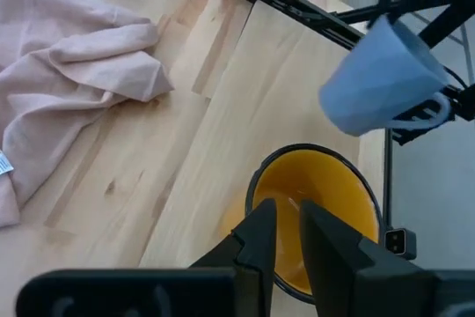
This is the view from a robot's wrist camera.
In photo terms, if a rope tied to the pink cloth at <65, 64> is pulled leftwards, does the pink cloth at <65, 64> move toward the centre or away from the centre?
Answer: Away from the centre
Which border of the frame, left or right, lies nearest the pink cloth at <65, 64>?
Answer: Left
